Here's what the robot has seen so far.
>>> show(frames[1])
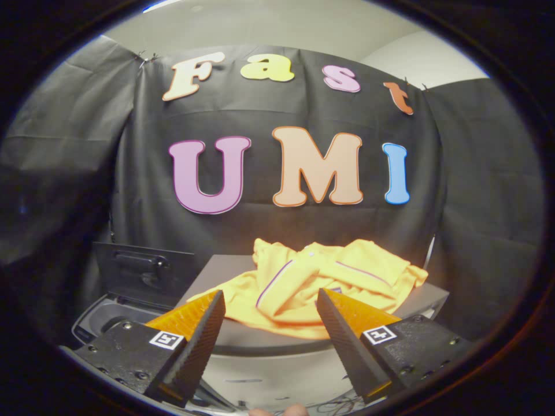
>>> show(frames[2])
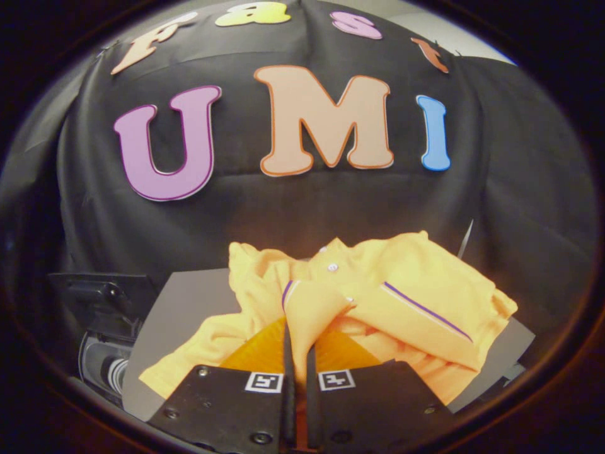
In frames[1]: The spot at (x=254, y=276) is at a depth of 22.4 cm.
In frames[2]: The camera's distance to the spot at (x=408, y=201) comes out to 53.1 cm.
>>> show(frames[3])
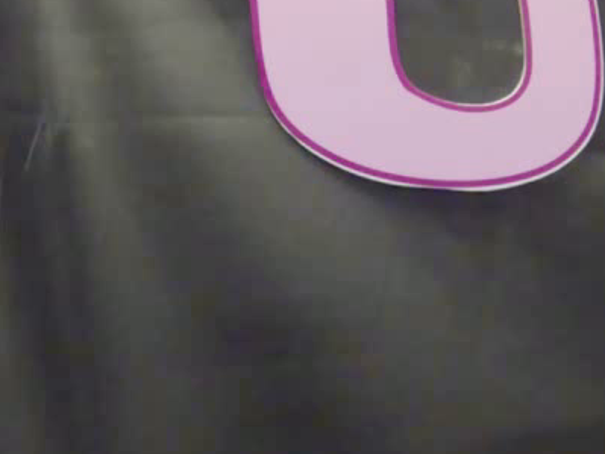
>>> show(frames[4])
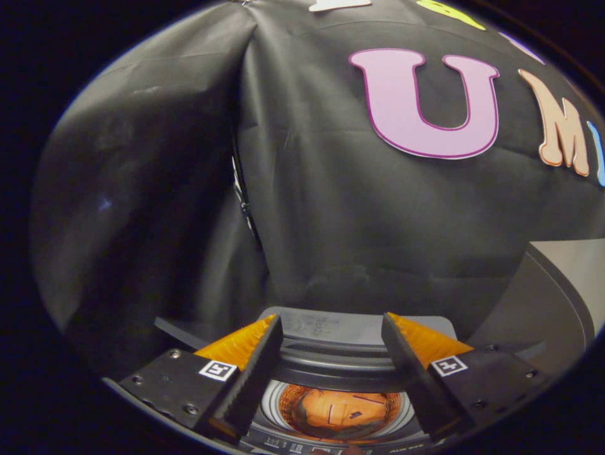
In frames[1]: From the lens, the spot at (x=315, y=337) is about 13.1 cm away.
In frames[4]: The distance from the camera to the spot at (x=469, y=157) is 19.0 cm.
